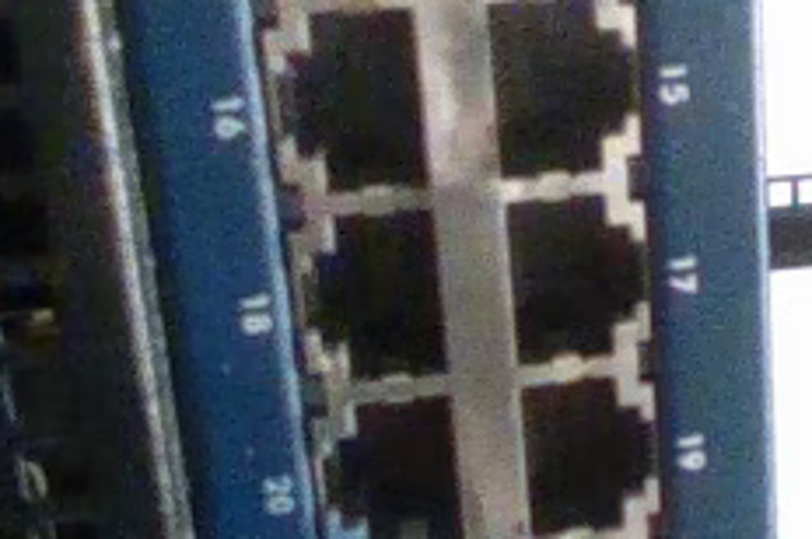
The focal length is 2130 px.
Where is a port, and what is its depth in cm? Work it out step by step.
Pixel: (575, 264)
Edges: (572, 200), (584, 353)
Size in the image = sqrt((584 - 572)^2 + (353 - 200)^2) = 153 px
Physical size ≈ 1.2 cm
Distance = focal length * physical size / size in the image = 2130 * 1.2 / 153 = 16.7 cm
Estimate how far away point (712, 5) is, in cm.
15.1
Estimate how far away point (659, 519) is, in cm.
16.7
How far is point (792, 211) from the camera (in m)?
0.944
